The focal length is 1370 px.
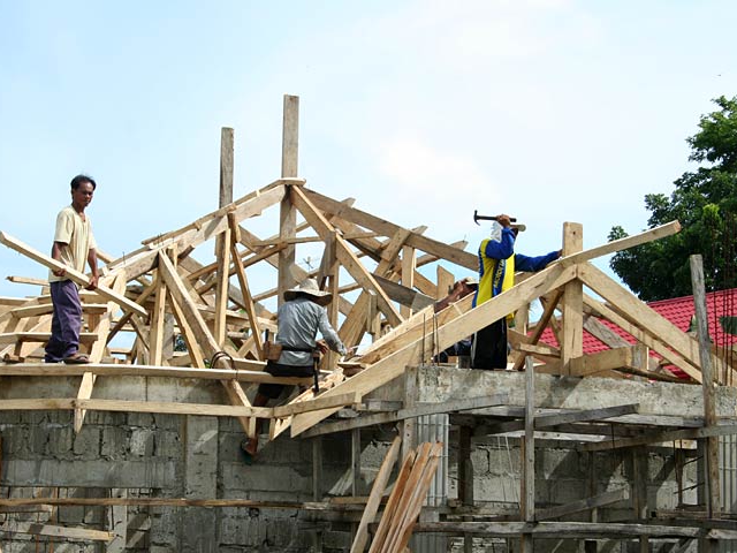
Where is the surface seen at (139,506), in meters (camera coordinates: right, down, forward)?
(-2.26, 2.27, 13.49)

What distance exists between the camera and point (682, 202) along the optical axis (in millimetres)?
32527

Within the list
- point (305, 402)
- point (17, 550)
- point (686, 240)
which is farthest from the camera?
point (686, 240)

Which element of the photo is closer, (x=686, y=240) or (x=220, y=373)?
(x=220, y=373)

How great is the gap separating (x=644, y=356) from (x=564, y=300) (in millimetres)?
882

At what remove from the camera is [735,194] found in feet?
103

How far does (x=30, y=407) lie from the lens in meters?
12.3

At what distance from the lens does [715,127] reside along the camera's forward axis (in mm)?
33477

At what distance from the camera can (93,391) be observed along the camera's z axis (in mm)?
12534

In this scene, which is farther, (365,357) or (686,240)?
(686,240)

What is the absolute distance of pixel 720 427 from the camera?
1190 centimetres

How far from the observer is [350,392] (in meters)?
11.4

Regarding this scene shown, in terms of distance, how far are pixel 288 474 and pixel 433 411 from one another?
2.38 meters

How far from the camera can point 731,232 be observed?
1350cm

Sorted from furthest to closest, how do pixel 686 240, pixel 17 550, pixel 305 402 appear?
1. pixel 686 240
2. pixel 17 550
3. pixel 305 402

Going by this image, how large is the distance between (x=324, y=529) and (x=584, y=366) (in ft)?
9.57

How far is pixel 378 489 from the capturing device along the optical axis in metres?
11.3

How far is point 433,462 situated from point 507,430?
186 cm

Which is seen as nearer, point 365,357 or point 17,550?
point 365,357

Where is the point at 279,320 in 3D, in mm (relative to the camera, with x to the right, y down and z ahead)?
(-852, 423, 13053)

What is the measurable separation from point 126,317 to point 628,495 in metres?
5.56

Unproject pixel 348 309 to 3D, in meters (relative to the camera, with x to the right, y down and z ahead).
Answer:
(-0.30, 0.48, 20.08)

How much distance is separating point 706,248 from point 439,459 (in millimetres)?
20091
